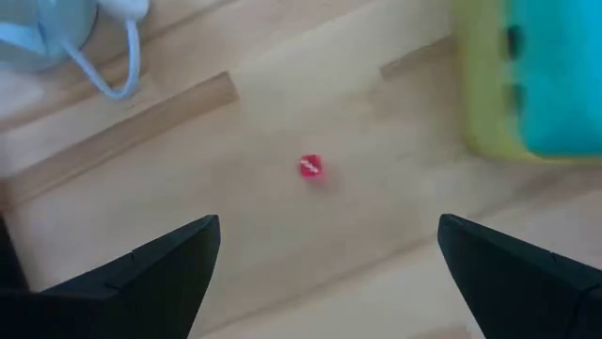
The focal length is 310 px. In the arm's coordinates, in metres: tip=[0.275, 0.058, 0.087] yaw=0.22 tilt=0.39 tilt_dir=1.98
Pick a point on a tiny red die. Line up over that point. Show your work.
Tiny red die: pixel (310, 169)
Spot straight below the gripper: (330, 204)
Gap right in the picture ≈ -0.013 m
Gap up in the picture ≈ 0.023 m
Picture right, in the arm's axes = (cos(yaw), sin(yaw)) = (cos(0.22), sin(0.22)) = (0.976, 0.218)
Picture up, in the arm's axes = (-sin(yaw), cos(yaw)) = (-0.218, 0.976)
Move = gap right × picture right + gap up × picture up = -0.013 × (0.976, 0.218) + 0.023 × (-0.218, 0.976) = (-0.018, 0.020) m
New position = tip + move = (0.275, 0.058) + (-0.018, 0.020) = (0.257, 0.078) m
Length of the move = √((-0.018)² + 0.020²) = 0.027 m
Already lined up (within 0.02 m)? 0.027 ≥ 0.02, so no
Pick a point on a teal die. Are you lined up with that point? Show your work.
Teal die: pixel (556, 76)
Spot straight below the gripper: (330, 204)
Gap right in the picture ≈ 0.091 m
Gap up in the picture ≈ 0.057 m
Picture right, in the arm's axes = (cos(yaw), sin(yaw)) = (cos(0.22), sin(0.22)) = (0.976, 0.218)
Picture up, in the arm's axes = (-sin(yaw), cos(yaw)) = (-0.218, 0.976)
Move = gap right × picture right + gap up × picture up = 0.091 × (0.976, 0.218) + 0.057 × (-0.218, 0.976) = (0.076, 0.075) m
New position = tip + move = (0.275, 0.058) + (0.076, 0.075) = (0.351, 0.133) m
Length of the move = √(0.076² + 0.075²) = 0.107 m
Lined up (within 0.02 m)? 0.107 ≥ 0.02, so no
